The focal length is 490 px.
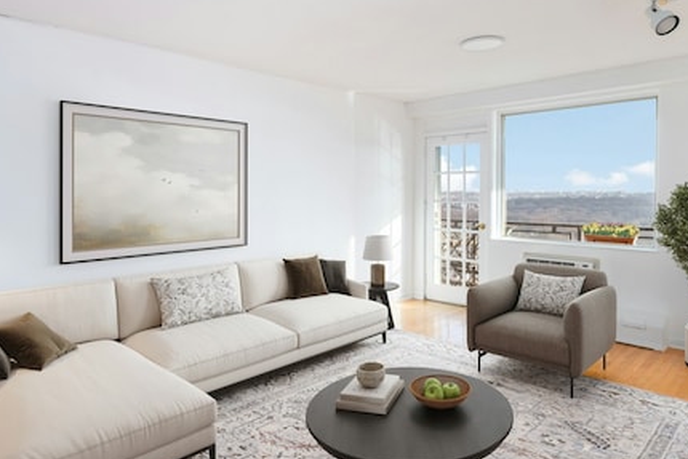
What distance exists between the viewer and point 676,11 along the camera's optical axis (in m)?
3.16

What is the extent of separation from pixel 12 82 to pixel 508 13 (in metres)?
3.16

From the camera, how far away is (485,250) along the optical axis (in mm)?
5693

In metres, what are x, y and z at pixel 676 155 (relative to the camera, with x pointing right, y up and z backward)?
(2.92, 0.65, -4.42)

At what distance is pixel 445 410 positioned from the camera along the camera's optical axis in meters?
2.25

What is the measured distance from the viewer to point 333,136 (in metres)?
5.19

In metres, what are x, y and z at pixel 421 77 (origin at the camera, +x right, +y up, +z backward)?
(0.74, 1.47, -4.76)

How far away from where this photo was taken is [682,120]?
4.38 m

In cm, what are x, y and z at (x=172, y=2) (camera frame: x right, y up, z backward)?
(-101, 133, -283)

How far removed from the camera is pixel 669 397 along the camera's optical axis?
3.36m

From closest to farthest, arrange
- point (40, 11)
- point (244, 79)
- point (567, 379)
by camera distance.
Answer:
point (40, 11) → point (567, 379) → point (244, 79)

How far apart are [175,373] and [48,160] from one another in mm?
1670

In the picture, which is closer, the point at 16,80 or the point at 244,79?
the point at 16,80

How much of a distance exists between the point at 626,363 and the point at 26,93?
191 inches

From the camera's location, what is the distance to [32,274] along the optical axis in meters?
3.16

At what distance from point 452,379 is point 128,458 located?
5.04ft

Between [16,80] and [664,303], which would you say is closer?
[16,80]

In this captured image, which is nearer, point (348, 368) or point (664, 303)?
point (348, 368)

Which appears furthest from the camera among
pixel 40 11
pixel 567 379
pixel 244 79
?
pixel 244 79

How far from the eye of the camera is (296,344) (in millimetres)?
3584

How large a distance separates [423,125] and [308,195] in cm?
211

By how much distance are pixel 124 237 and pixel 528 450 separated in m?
2.98

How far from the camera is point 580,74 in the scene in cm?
476
